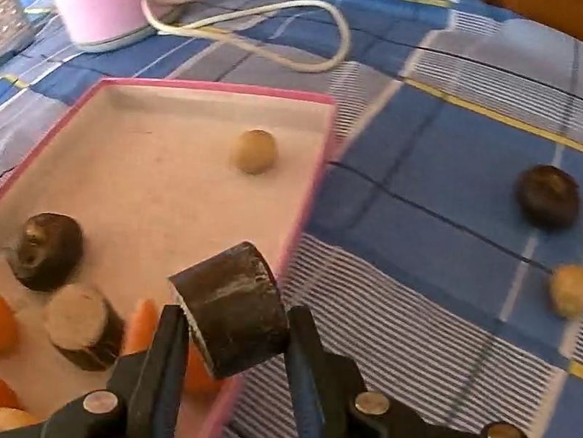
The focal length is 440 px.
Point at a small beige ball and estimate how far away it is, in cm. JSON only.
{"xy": [571, 290], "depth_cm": 16.6}
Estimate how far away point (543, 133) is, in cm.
25.5
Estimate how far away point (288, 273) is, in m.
0.224
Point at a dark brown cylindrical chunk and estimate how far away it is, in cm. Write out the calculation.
Location: (234, 317)
Opposite edges: (210, 258), (259, 364)
Size in the image = √((259 - 210)² + (364 - 258)²) = 117 px
True size ≈ 3.1 cm
Distance from the camera = focal length × true size / size in the image = 440 × 3.1 / 117 = 11.7 cm
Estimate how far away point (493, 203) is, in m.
0.230
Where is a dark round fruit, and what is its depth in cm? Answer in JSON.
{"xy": [548, 196], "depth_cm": 20.4}
